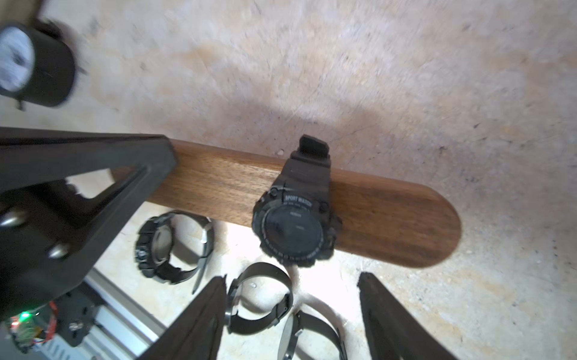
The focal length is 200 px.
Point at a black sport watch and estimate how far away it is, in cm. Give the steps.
Location: (297, 225)
Endpoints: (273, 182), (340, 228)
Size in pixels = √((340 − 273)² + (228 − 182)²) = 81 px
Actual size ≈ 4.5 cm
Distance = focal length × actual size ÷ size in pixels = 200 × 4.5 ÷ 81 = 11.1 cm
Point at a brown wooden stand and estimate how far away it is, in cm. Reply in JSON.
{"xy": [401, 223], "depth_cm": 12.2}
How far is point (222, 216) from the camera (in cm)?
14.7
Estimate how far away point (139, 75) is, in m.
0.255
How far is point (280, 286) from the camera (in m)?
0.223
